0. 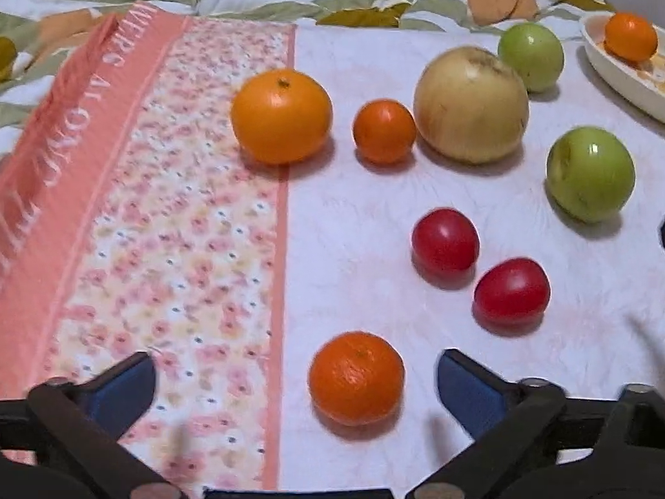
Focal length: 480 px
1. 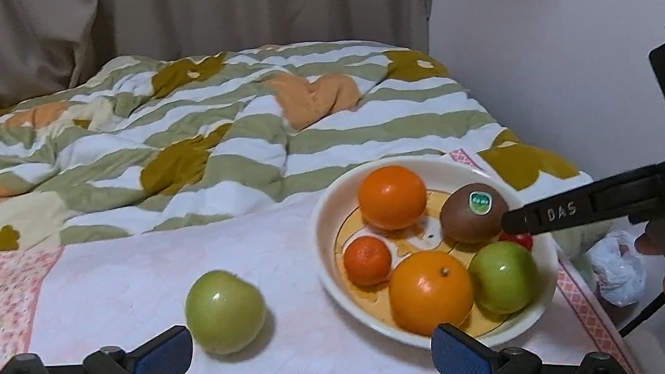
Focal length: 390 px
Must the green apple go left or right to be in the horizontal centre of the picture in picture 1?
Right

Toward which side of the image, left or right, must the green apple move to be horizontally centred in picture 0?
Left

